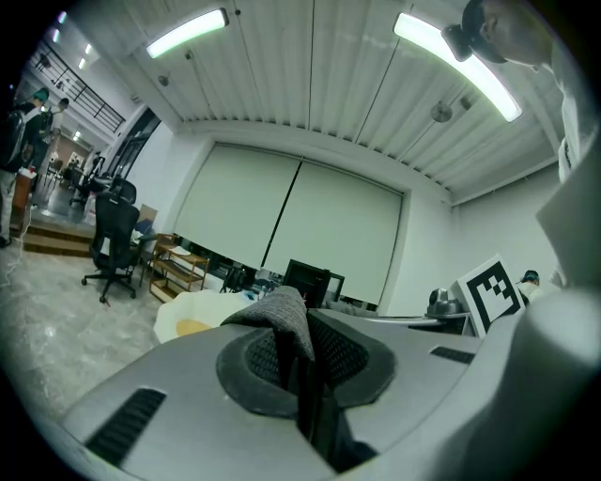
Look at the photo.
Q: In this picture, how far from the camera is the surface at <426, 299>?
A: About 5.1 ft.
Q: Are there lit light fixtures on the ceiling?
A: Yes, there are.
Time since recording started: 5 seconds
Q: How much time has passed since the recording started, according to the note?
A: 5 seconds
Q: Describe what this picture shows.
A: A fisheye view from a gripper holding a piece of grey fabric in an office-like room with a large window covered by pale blinds, black office chairs and a few people.
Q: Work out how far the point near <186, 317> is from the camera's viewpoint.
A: About 3.1 ft.
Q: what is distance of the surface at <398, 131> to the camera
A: About 4.2 ft.
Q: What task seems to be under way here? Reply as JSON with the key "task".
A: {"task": "handling a piece of grey cloth with a gripper"}
